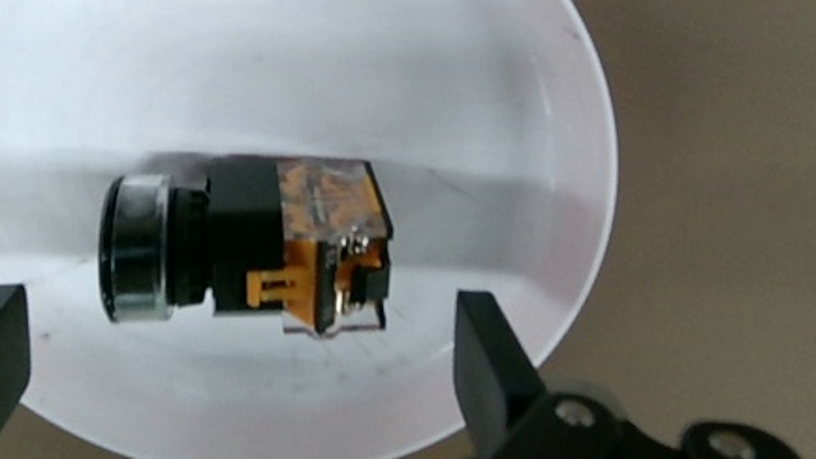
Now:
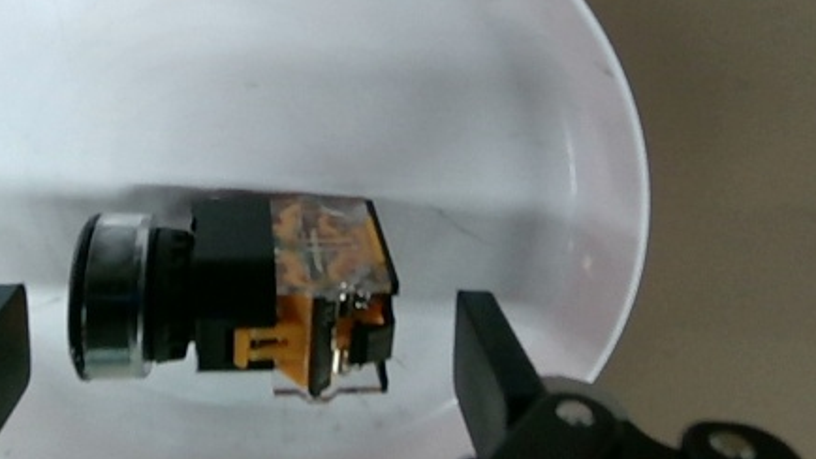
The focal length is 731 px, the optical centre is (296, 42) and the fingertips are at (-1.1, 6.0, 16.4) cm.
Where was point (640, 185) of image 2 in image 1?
[609, 145]
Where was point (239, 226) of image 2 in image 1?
[249, 187]
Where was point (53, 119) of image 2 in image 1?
[79, 92]
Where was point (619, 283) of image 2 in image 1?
[592, 233]
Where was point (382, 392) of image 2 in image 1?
[381, 329]
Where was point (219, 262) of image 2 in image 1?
[232, 214]
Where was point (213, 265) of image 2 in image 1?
[227, 217]
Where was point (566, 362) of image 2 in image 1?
[548, 305]
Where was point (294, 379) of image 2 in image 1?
[301, 318]
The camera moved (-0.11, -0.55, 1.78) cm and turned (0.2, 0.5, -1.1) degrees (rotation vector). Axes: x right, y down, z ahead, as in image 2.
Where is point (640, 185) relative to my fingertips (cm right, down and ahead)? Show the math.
Same point in image 1: (609, 145)
Lens distortion: small
Corrected for the turn = (609, 145) rotated by (-0.2, -0.5, 1.1) degrees = (600, 153)
Disparity in x = 600 - 640 = -40 px
Pixels from centre = 600 - 296 = 304 px
Depth = (focal length * move right - pixels from centre * move ahead) / disparity = (731 * (-0.11) - 304 * 1.78) / (-40) = (-80.41 - 541.12) / (-40) = -621.53 / (-40) = 15.5 cm
Right of the camera = (x - centre x) * depth / focal length = (640 - 296) * 15.5 / 731 = 7.3 cm
Down from the camera = (y - centre y) * depth / focal length = (185 - 42) * 15.5 / 731 = 3.0 cm
From the fingertips = (right, down, depth) - fingertips = (7.3, 3.0, 15.5) - (-1.1, 6.0, 16.4) = (8.4, -3.0, -0.9) cm
Is that point where the fingertips would close? no
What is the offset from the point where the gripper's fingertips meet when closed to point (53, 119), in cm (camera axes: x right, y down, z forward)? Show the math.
Same point in image 1: (79, 92)
Lens distortion: small
Corrected for the turn = (79, 92) rotated by (-0.2, -0.5, 1.1) degrees = (71, 90)
Disparity in y = 90 - 119 = -29 px
Pixels from centre = 90 - 42 = 48 px
Depth = (focal length * move down - pixels from centre * move ahead) / disparity = (731 * (-0.55) - 48 * 1.78) / (-29) = (-402.05 - 85.44) / (-29) = -487.49 / (-29) = 16.8 cm
Right of the camera = (x - centre x) * depth / focal length = (53 - 296) * 16.8 / 731 = -5.6 cm
Down from the camera = (y - centre y) * depth / focal length = (119 - 42) * 16.8 / 731 = 1.8 cm
From the fingertips = (right, down, depth) - fingertips = (-5.6, 1.8, 16.8) - (-1.1, 6.0, 16.4) = (-4.5, -4.2, 0.4) cm
Is that point where the fingertips would close? no
